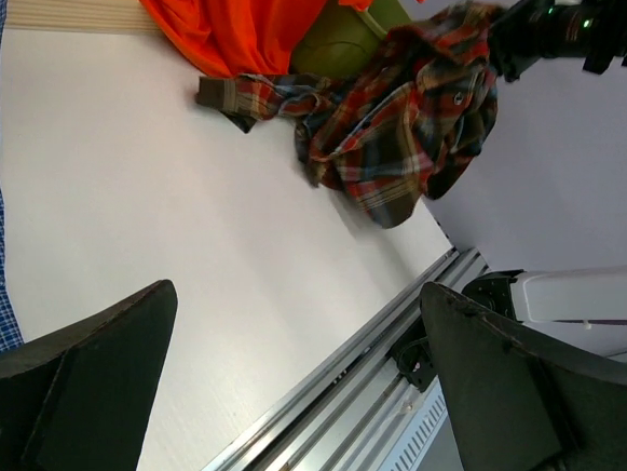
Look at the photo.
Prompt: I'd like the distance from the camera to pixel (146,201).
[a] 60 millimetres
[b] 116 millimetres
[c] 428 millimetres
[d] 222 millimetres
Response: c

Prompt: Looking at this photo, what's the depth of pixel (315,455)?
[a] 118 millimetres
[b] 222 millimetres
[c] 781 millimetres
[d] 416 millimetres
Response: d

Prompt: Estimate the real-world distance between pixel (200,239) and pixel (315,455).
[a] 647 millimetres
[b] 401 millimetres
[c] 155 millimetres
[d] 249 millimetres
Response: d

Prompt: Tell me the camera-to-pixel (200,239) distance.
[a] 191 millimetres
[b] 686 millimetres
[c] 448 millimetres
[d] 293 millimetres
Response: c

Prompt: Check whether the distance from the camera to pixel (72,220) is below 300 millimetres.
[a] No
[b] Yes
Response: a

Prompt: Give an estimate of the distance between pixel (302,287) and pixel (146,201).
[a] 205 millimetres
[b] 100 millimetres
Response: a

